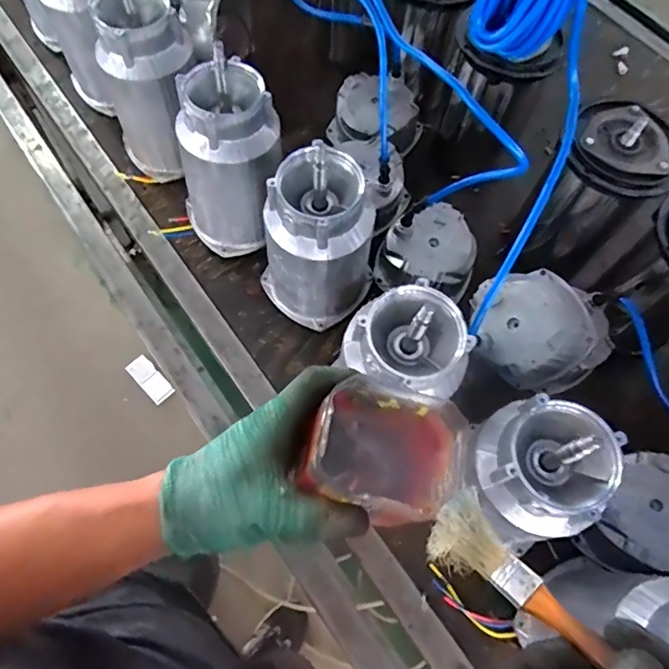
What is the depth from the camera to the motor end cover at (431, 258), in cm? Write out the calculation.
Opposite edges: (377, 253), (477, 253)
True size parallel to the image plane ≈ 13.4 cm
Size in pixels = 477 - 377 = 100 px
Focal length ≈ 520 px
Depth = focal length * true size / size in pixels = 520 * 13.4 / 100 = 69.7 cm
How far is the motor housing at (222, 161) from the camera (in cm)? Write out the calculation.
Opposite edges: (216, 40), (245, 254)
True size parallel to the image plane ≈ 27.2 cm
Size in pixels = sqrt((245 - 216)^2 + (254 - 40)^2) = 216 px
Depth = focal length * true size / size in pixels = 520 * 27.2 / 216 = 65.5 cm
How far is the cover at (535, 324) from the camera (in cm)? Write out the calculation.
Opposite edges: (497, 292), (606, 359)
True size parallel to the image plane ≈ 15.2 cm
Size in pixels = sqrt((606 - 497)^2 + (359 - 292)^2) = 128 px
Depth = focal length * true size / size in pixels = 520 * 15.2 / 128 = 61.8 cm
